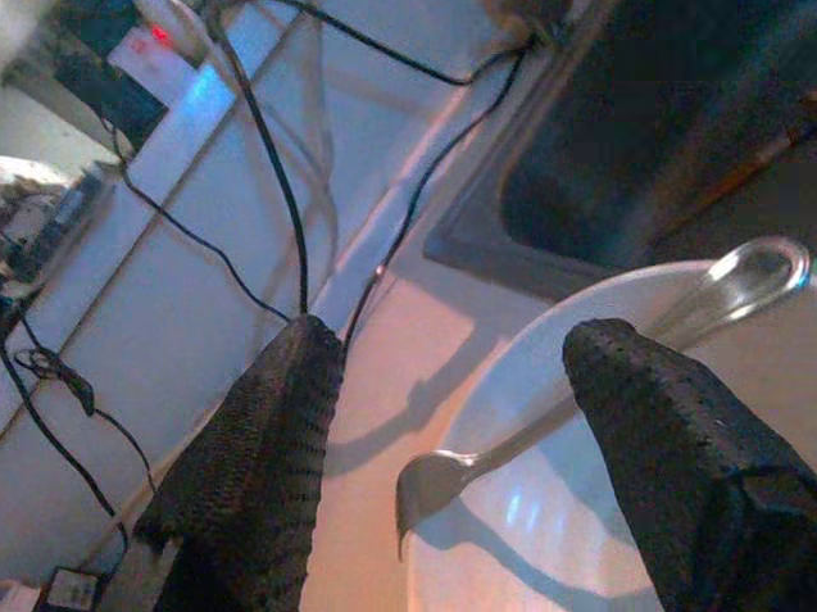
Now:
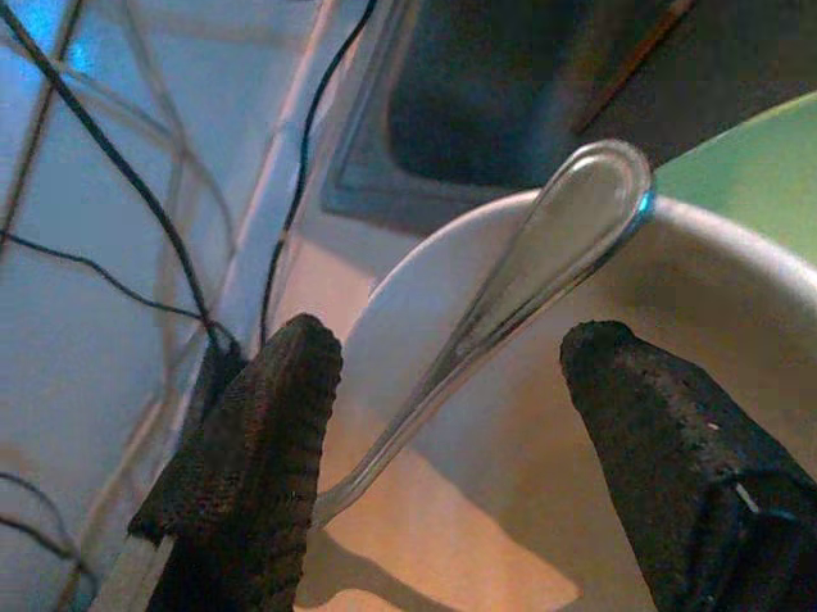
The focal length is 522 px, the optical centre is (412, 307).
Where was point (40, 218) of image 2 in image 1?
[193, 204]
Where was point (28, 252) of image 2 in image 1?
[178, 232]
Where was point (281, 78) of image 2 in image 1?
[411, 141]
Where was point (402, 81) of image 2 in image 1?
[517, 166]
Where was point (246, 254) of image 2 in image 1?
[341, 279]
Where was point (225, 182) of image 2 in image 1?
[342, 214]
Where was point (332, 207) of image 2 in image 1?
[432, 254]
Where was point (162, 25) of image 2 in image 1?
[333, 79]
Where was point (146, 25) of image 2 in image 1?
[323, 77]
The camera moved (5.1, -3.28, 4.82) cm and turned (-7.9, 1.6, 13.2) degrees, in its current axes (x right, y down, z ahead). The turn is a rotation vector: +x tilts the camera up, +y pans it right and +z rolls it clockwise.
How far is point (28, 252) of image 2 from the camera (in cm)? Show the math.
In image 1: (178, 232)
Lens distortion: small
Corrected for the turn = (178, 232) rotated by (7.9, -1.6, -13.2) degrees = (135, 216)
Disparity in x = 135 − 28 = 107 px
Pixels from centre = 135 − 412 = -277 px
Depth = (focal length × move right − pixels from centre × move ahead) ÷ disparity = (522 × 5.1 − (-277) × 4.82) ÷ 107 = (2662.2 − (-1335.14)) ÷ 107 = 3997.34 ÷ 107 = 37.4 cm
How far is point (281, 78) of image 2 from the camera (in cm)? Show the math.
In image 1: (411, 141)
Lens distortion: small
Corrected for the turn = (411, 141) rotated by (7.9, -1.6, -13.2) degrees = (347, 65)
Disparity in x = 347 − 281 = 66 px
Pixels from centre = 347 − 412 = -65 px
Depth = (focal length × move right − pixels from centre × move ahead) ÷ disparity = (522 × 5.1 − (-65) × 4.82) ÷ 66 = (2662.2 − (-313.3)) ÷ 66 = 2975.5 ÷ 66 = 45.1 cm
